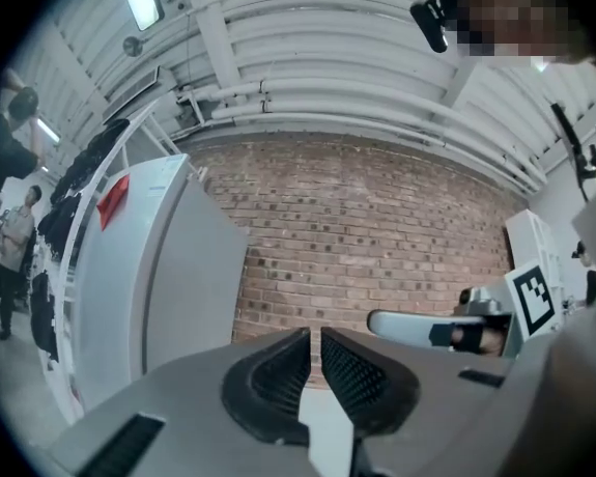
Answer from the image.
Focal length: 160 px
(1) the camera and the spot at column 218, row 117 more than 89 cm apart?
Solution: Yes
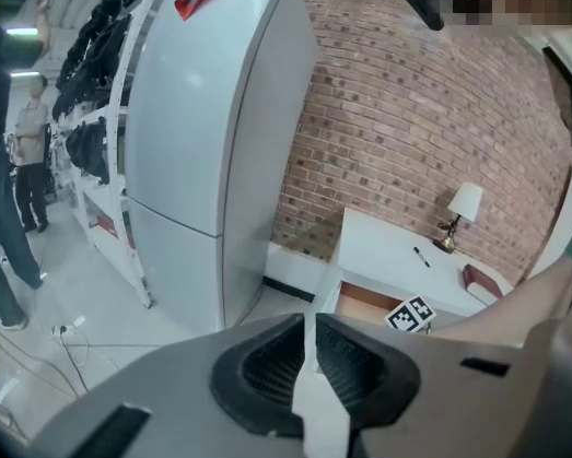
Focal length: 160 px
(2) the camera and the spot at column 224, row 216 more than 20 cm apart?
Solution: Yes
